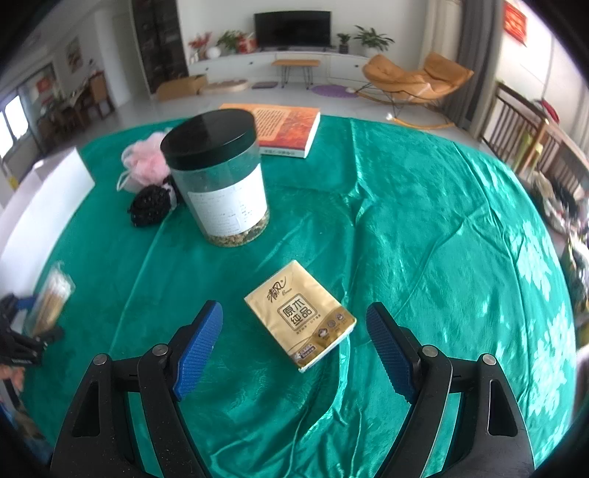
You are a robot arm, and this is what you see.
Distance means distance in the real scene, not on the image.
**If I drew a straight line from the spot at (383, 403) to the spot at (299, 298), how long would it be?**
0.113 meters.

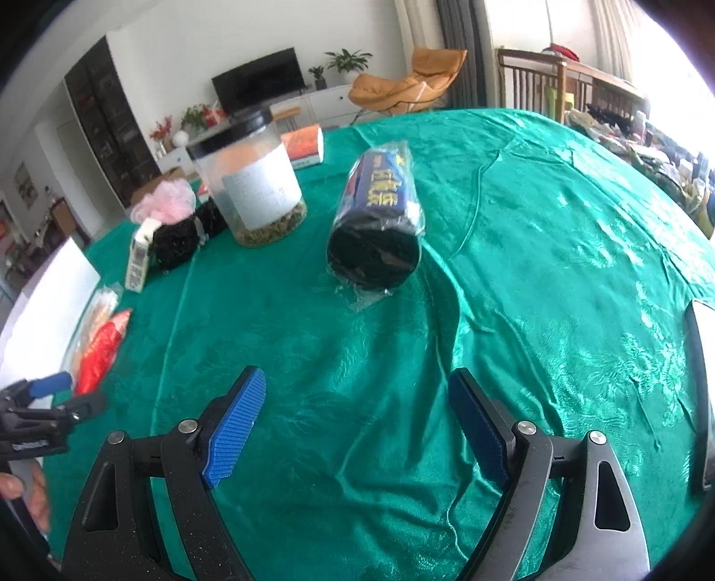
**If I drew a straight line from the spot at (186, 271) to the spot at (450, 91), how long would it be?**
2.596 meters.

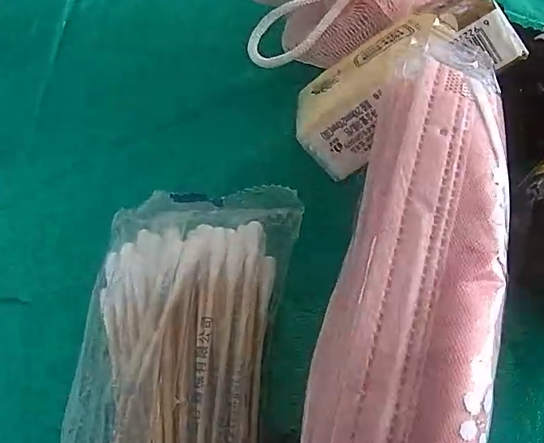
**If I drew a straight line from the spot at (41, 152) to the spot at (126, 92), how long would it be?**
0.051 meters.

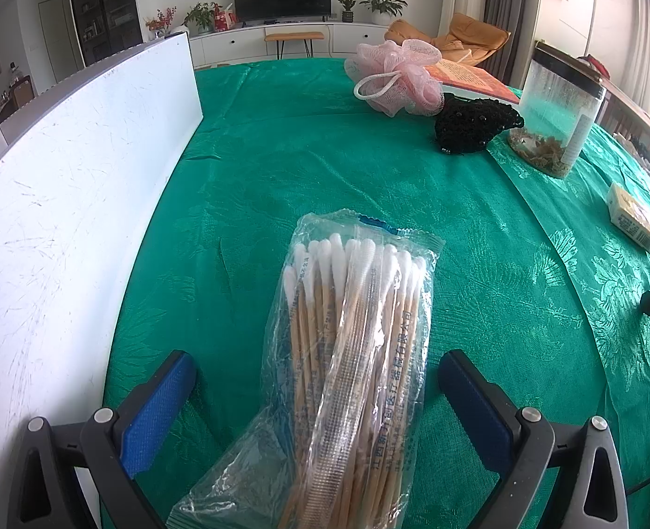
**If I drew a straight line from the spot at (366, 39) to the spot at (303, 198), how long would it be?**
2.649 meters.

